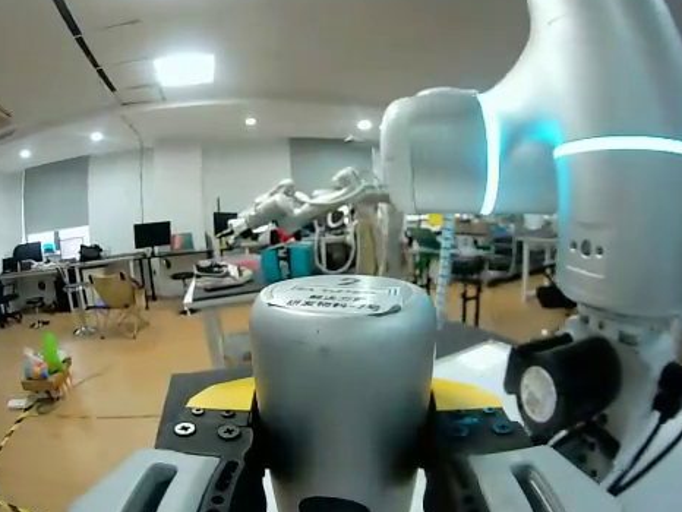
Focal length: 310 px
How far off is the grey inspection probe at x=343, y=449 from whoever took this picture?
A) 0.04 metres B) 0.12 metres C) 0.02 metres D) 0.07 metres
Answer: D
I want to know how far the spot at pixel x=204, y=204 is from the camera.
A) 4.57 metres B) 0.48 metres C) 1.01 metres D) 2.15 metres
Answer: A
How far is the spot at pixel x=204, y=204 to the grey inspection probe at x=343, y=449?
A) 2.44 metres B) 5.08 metres C) 1.18 metres D) 10.54 metres
Answer: B
Does the gap between the lens and the spot at pixel x=308, y=38 exceed 4 metres?
A) Yes B) No
Answer: B
What depth does the camera see the spot at pixel x=485, y=72 at?
A) 11.93 metres B) 2.78 metres C) 1.34 metres D) 5.76 metres
Answer: B
